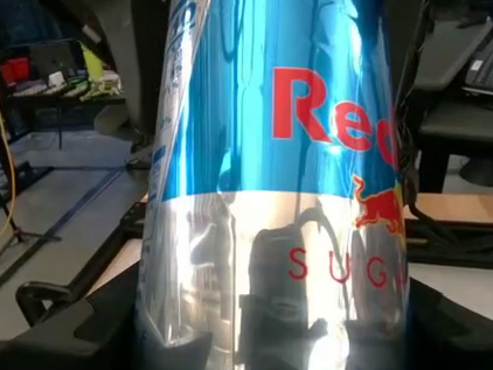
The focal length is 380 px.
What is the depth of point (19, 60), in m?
2.447
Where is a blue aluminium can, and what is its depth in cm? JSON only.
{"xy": [272, 291], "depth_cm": 5.5}
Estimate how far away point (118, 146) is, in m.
3.367
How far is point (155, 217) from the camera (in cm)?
6.9
